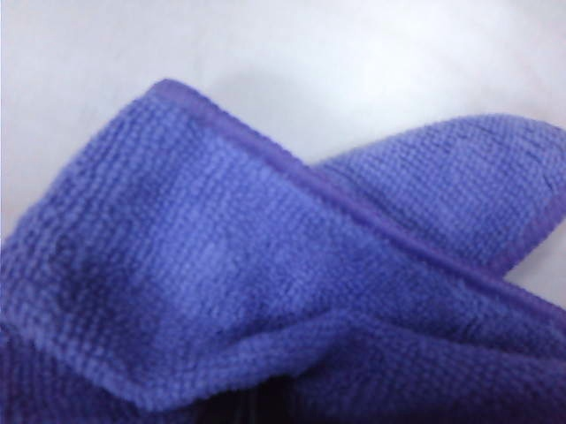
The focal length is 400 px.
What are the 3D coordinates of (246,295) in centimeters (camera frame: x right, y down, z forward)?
(-1.0, 2.0, 9.5)

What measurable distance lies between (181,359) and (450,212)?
7.7cm

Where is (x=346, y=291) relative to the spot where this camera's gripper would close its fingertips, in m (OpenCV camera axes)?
(0.023, -0.017, 0.003)

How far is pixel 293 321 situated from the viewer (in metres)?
0.094

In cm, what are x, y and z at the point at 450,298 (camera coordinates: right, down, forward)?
(4.0, 2.2, 10.0)

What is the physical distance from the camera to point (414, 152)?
113 millimetres

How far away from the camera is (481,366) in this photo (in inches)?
3.19

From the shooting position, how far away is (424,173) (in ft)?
0.365

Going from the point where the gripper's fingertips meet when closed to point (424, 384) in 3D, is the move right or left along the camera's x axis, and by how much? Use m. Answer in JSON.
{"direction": "right", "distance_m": 0.037}

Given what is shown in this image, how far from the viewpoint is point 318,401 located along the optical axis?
83 millimetres

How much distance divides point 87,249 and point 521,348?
0.344 feet

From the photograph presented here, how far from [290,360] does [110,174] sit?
5.6 centimetres

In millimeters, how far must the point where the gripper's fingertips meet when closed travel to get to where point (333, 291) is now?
27

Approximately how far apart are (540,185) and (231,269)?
8.9 cm

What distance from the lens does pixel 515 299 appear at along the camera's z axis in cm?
10.4

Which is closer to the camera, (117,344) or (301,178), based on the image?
(117,344)

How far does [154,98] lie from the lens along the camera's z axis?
94 mm

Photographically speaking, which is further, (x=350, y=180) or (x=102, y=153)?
(x=350, y=180)

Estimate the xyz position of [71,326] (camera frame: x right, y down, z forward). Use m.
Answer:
(-0.042, 0.023, 0.079)

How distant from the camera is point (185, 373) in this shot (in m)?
0.081

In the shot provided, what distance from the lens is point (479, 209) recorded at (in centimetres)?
11.0

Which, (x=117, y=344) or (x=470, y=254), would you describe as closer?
(x=117, y=344)

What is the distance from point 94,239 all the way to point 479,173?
3.92 inches
